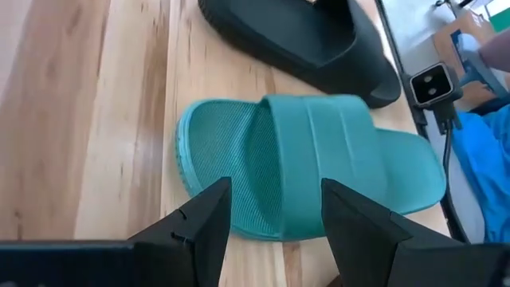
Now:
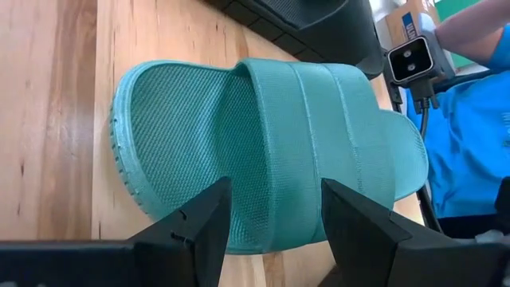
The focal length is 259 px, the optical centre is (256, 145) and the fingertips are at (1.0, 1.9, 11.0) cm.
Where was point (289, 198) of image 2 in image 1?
[297, 198]
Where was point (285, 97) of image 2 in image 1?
[295, 123]
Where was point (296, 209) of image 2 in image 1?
[304, 207]
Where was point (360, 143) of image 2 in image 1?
[358, 157]
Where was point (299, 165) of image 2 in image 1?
[305, 173]
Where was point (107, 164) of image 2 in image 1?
[171, 169]
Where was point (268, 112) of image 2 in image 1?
[282, 133]
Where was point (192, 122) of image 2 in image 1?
[229, 142]
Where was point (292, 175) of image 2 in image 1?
[299, 181]
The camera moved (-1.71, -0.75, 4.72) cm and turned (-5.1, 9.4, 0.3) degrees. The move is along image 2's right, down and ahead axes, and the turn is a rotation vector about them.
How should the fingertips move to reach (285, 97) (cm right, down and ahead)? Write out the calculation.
Same point in image 1: (295, 123)
Lens distortion: small
Without the rotation = (295, 123) rotated by (5.1, -9.4, -0.3) degrees = (252, 100)
Disparity in x = 252 - 285 = -33 px
Pixels from centre = 252 - 256 = -4 px
Depth = (focal length × move right - pixels from centre × move ahead) / disparity = (259 × (-1.71) - (-4) × 4.72) / (-33) = (-442.89 - (-18.88)) / (-33) = -424.01 / (-33) = 12.8 cm
Right of the camera = (x - centre x) × depth / focal length = (285 - 256) × 12.8 / 259 = 1.4 cm
Down from the camera = (y - centre y) × depth / focal length = (97 - 145) × 12.8 / 259 = -2.4 cm
Offset = (right, down, depth) - fingertips = (1.4, -2.4, 12.8) - (1.0, 1.9, 11.0) = (0.4, -4.3, 1.8) cm
Between the fingers? no
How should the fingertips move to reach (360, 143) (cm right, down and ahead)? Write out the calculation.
Same point in image 1: (358, 157)
Lens distortion: small
Without the rotation = (358, 157) rotated by (5.1, -9.4, -0.3) degrees = (311, 133)
Disparity in x = 311 - 360 = -49 px
Pixels from centre = 311 - 256 = 55 px
Depth = (focal length × move right - pixels from centre × move ahead) / disparity = (259 × (-1.71) - 55 × 4.72) / (-49) = (-442.89 - 259.6) / (-49) = -702.49 / (-49) = 14.3 cm
Right of the camera = (x - centre x) × depth / focal length = (360 - 256) × 14.3 / 259 = 5.7 cm
Down from the camera = (y - centre y) × depth / focal length = (143 - 145) × 14.3 / 259 = -0.1 cm
Offset = (right, down, depth) - fingertips = (5.7, -0.1, 14.3) - (1.0, 1.9, 11.0) = (4.7, -2.0, 3.3) cm
Between the fingers? no
